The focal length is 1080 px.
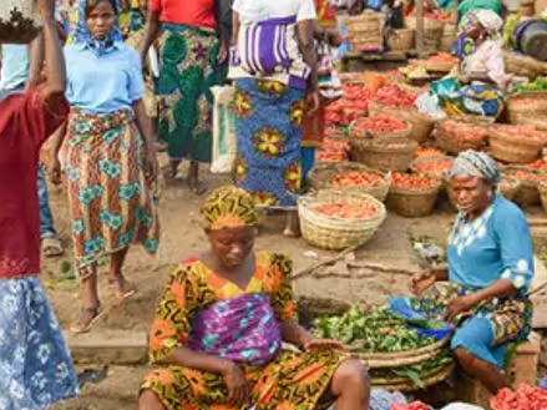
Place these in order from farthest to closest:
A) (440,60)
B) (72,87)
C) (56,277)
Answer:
(440,60) → (56,277) → (72,87)

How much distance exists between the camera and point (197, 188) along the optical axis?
819 centimetres

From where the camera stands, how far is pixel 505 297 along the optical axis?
4860mm

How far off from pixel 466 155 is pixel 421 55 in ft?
35.8

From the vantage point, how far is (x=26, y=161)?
12.6 feet

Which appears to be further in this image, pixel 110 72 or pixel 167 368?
pixel 110 72

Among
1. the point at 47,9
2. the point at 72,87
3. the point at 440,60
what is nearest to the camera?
the point at 47,9

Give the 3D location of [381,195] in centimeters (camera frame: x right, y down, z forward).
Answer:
(80, -7, 792)

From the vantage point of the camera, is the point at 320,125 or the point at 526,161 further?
the point at 526,161

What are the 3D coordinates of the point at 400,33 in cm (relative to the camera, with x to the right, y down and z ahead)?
(206, -279, 1745)

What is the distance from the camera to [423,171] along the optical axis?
29.1ft

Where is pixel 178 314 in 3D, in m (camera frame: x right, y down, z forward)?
(-0.35, 0.40, 3.95)

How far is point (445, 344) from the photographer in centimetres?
489

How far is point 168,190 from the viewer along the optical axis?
27.0ft

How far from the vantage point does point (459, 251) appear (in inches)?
200

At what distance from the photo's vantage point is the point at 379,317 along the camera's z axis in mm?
5197

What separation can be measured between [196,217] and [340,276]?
136 centimetres

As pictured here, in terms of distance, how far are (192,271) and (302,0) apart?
3149 mm

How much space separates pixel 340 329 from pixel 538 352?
97cm

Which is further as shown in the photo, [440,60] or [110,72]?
[440,60]

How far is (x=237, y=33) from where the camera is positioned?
7112mm

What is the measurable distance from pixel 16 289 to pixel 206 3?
4204 mm

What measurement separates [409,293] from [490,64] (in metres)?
4.67
